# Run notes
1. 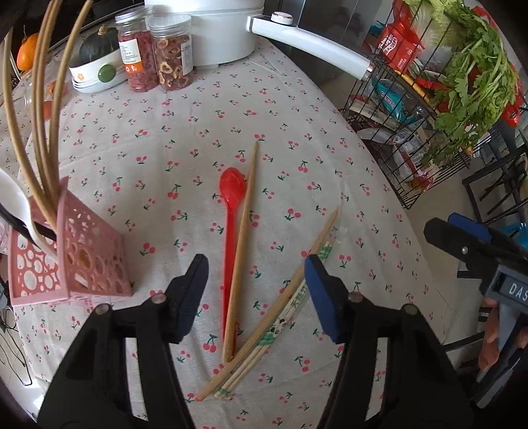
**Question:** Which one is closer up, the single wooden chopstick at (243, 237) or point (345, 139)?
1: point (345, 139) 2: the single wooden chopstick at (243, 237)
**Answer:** 2

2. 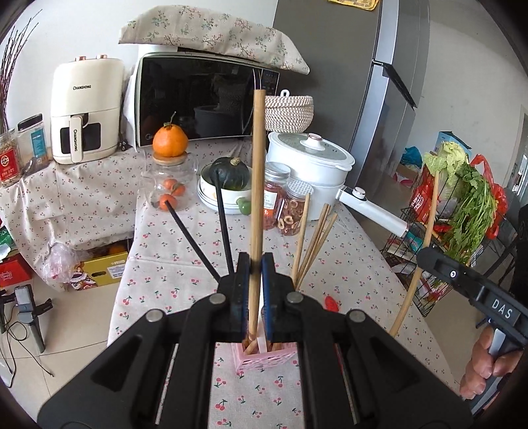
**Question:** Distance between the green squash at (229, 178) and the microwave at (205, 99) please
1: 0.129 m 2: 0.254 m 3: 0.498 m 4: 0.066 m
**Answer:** 2

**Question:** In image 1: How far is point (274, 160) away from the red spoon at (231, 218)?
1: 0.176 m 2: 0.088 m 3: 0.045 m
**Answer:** 2

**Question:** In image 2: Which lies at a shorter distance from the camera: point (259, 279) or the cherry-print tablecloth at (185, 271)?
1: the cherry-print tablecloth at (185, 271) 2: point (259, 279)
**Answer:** 2

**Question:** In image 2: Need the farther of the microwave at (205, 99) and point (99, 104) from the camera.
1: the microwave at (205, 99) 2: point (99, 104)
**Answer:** 1

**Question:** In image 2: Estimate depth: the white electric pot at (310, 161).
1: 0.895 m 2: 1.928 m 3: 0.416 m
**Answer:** 3

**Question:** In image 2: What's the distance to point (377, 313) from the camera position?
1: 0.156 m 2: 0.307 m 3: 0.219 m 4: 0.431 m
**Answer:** 2

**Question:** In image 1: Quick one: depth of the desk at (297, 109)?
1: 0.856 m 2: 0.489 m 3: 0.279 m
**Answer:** 3

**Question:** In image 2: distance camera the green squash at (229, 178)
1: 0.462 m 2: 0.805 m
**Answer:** 1

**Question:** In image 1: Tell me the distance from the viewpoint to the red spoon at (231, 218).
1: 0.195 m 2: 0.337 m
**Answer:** 1

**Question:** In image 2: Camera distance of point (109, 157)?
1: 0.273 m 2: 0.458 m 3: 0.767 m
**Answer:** 2

